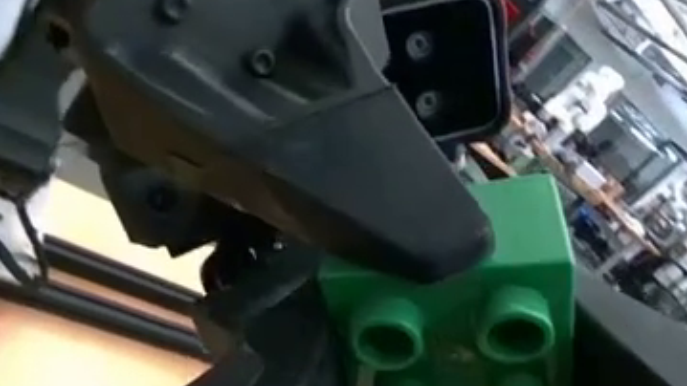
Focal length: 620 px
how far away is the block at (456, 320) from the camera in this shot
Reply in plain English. Approximately 8.1 cm.
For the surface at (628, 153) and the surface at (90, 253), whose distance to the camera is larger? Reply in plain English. That would be the surface at (628, 153).
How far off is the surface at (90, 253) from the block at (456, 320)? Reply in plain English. Looks like 59.1 cm.
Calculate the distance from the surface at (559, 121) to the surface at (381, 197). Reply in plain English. About 364.3 cm, straight-line.
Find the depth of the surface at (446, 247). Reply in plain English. Somewhere near 7.4 cm.
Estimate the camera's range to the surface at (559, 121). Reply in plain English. That's 347.7 cm.
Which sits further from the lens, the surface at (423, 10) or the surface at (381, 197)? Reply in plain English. Farther: the surface at (423, 10)
